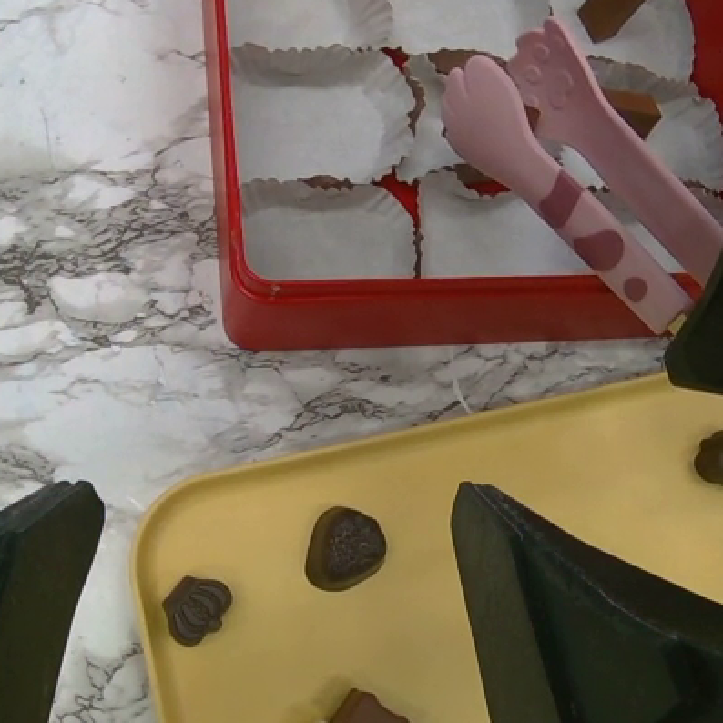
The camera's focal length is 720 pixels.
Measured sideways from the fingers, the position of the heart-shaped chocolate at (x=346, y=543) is 2.3cm right.
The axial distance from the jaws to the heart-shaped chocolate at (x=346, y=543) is 5.4cm.
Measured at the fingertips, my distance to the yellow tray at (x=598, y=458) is 21.4cm.
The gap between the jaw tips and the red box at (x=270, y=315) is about 12.6cm.
